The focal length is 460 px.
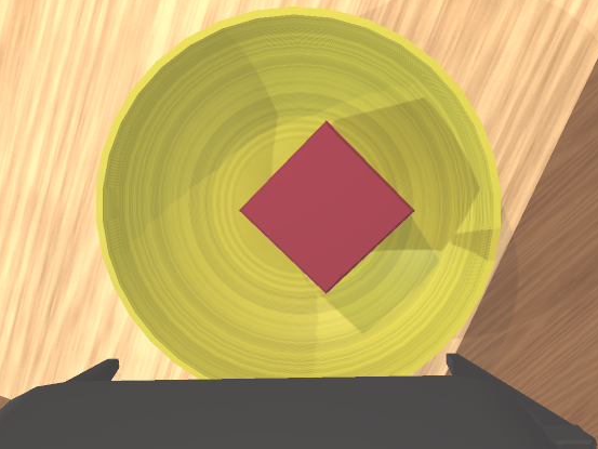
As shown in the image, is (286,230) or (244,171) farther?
(244,171)

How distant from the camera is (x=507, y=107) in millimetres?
223

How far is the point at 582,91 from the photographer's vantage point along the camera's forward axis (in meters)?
0.22

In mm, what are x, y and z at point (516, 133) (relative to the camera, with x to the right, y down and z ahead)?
(108, -45, 225)

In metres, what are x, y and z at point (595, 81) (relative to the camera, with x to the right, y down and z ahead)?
(0.144, -0.069, 0.218)

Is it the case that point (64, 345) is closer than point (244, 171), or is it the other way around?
point (244, 171)

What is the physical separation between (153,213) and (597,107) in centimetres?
22.3

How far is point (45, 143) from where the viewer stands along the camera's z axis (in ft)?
0.80

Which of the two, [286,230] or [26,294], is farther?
[26,294]

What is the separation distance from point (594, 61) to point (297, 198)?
161mm

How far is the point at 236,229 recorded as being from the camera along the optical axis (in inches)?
9.48

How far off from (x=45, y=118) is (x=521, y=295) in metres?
0.27

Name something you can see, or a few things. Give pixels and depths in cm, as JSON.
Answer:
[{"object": "bowl", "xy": [236, 142], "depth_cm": 23.0}, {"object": "block", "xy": [327, 208], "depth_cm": 18.2}]

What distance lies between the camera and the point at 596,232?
23.3cm

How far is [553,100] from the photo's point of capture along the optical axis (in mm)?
221

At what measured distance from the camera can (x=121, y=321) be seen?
26.1 cm

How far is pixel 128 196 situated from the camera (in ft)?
0.69

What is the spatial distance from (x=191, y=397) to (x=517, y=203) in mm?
205
